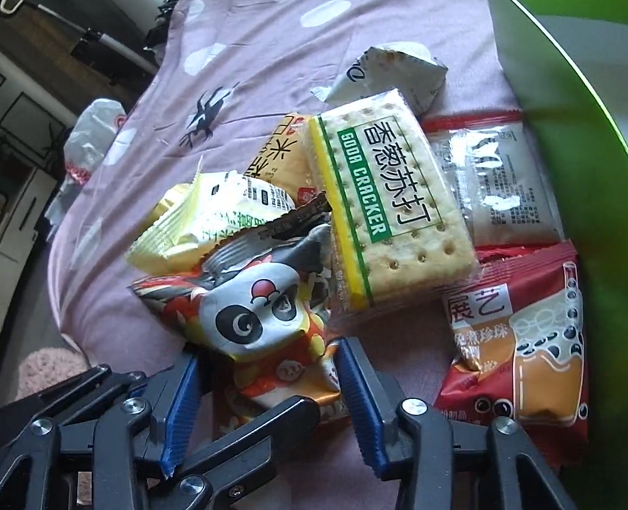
how far away is the spot at pixel column 439, row 331 from the camera in this shot
Answer in mm. Tell me briefly.
Looks like 126 millimeters.
distance camera the spot at pixel column 357, row 152
Answer in mm. Answer in a sentence.
The depth is 143 millimeters.
Who's closer to the camera, the spot at pixel column 369, row 165 or the spot at pixel column 33, row 45? Tell me briefly.
Should be the spot at pixel column 369, row 165.
the depth at the spot at pixel column 369, row 476, in mm? Tell me briefly.
Depth: 108 millimeters.
Can you tell how far the spot at pixel column 306, row 360 is from the camera, in mm? Tell me briefly.
109 millimeters or so.
